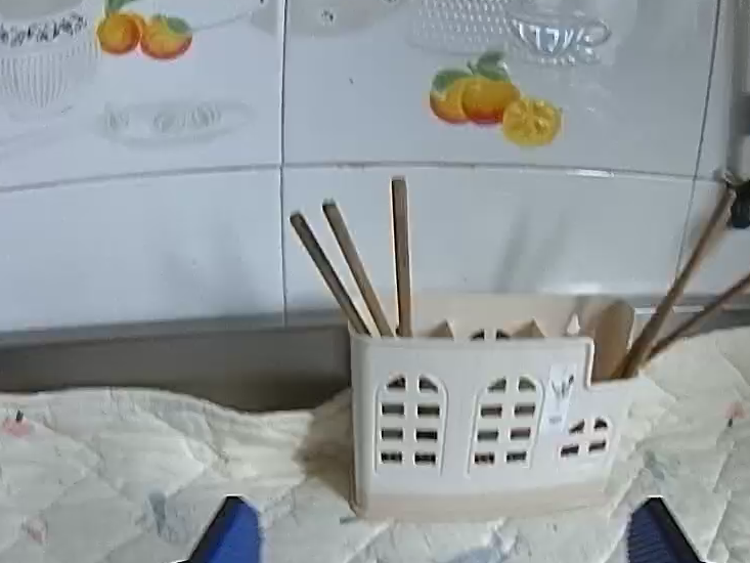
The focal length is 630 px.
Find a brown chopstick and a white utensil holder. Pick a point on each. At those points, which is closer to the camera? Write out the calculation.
Brown chopstick: at (304, 233), depth: about 31.0 cm
White utensil holder: at (491, 418), depth: about 39.9 cm
Depths: 31.0 < 39.9
Answer: brown chopstick
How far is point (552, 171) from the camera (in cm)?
45.6
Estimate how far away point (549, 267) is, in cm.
49.5
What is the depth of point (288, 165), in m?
0.405
